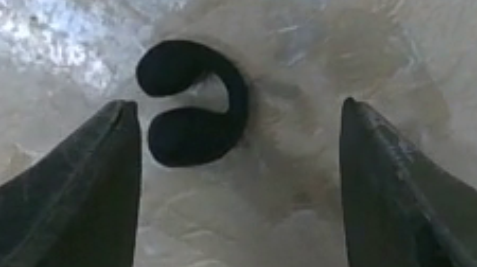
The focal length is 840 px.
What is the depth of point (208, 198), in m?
0.183
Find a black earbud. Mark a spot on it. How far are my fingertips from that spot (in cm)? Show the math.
Where the fingertips would meet: pixel (238, 119), depth ≈ 14.9 cm
Black earbud: pixel (189, 134), depth ≈ 18.0 cm
Ahead = object depth - fingertip depth = 18.0 - 14.9 = 3.1 cm
Right of the fingertips ≈ -1.1 cm
Down from the fingertips ≈ 0.7 cm
Total distance = √(ahead² + right² + down²) = √(3.1² + (-1.1)² + 0.7²) = 3.4 cm
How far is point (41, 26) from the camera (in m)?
0.186
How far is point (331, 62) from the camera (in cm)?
17.7
